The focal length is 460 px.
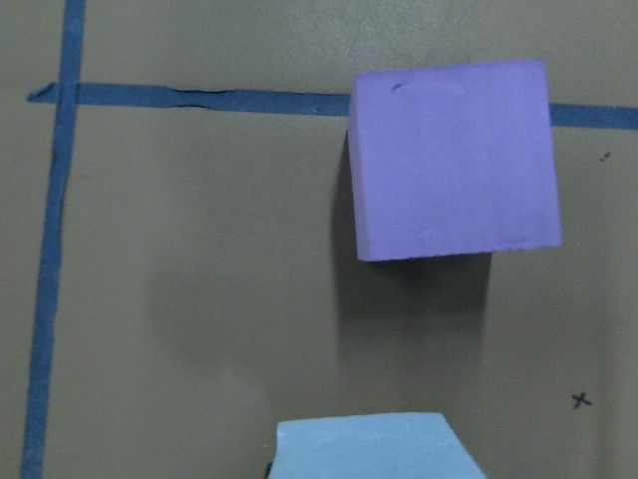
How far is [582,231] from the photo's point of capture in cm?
20.1

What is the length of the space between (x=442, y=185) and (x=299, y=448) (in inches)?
3.72

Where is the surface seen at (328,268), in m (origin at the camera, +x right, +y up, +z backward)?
(0.004, -0.013, -0.201)

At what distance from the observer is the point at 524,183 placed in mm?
141

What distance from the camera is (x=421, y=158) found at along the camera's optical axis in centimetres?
14.1

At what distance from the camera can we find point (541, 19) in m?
0.205

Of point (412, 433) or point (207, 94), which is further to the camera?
point (207, 94)

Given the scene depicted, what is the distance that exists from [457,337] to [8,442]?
0.652ft

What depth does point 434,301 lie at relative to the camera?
20.0 cm

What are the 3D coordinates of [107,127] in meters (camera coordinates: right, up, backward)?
(-0.094, 0.049, -0.203)

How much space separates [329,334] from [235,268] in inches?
1.96

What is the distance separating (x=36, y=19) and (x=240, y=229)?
0.434 ft

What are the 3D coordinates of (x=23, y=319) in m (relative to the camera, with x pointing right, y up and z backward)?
(-0.129, -0.036, -0.200)

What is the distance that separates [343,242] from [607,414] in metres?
0.135

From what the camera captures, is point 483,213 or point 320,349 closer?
point 483,213

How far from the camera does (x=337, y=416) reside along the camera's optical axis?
0.198 m

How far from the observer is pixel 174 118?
20.3cm

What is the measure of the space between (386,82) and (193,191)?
0.328 feet

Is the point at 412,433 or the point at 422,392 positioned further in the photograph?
the point at 422,392

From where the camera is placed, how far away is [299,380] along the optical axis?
0.199m

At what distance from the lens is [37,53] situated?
0.673ft
